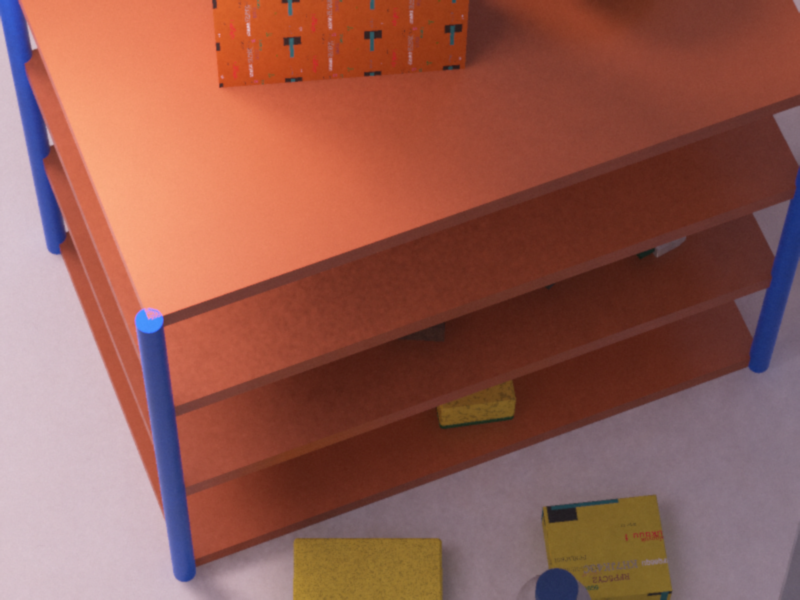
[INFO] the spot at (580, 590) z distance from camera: 2.20 m
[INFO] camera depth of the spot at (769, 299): 2.28 m
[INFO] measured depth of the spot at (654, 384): 2.37 m
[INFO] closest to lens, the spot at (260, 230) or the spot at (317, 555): The spot at (260, 230)
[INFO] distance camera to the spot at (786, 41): 2.02 m
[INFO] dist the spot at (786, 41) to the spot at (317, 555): 0.55 m
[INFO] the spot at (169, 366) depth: 2.07 m
